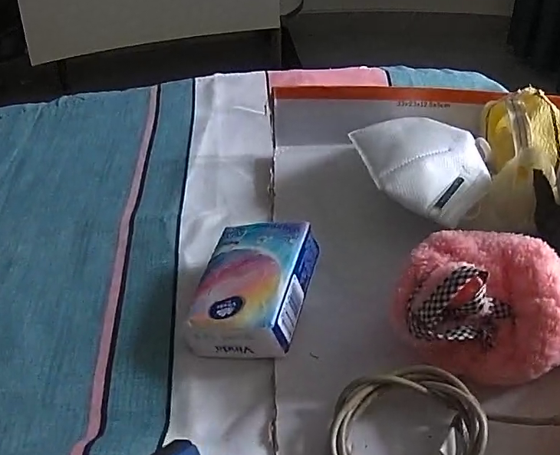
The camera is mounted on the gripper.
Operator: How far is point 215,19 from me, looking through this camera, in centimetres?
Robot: 123.7
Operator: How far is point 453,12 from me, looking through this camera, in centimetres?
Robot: 168.0
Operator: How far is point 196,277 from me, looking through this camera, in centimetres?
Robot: 32.4
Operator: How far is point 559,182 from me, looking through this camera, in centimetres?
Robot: 28.3
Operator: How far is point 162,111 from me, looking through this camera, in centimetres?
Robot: 50.0
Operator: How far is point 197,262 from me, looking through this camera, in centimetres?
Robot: 33.3
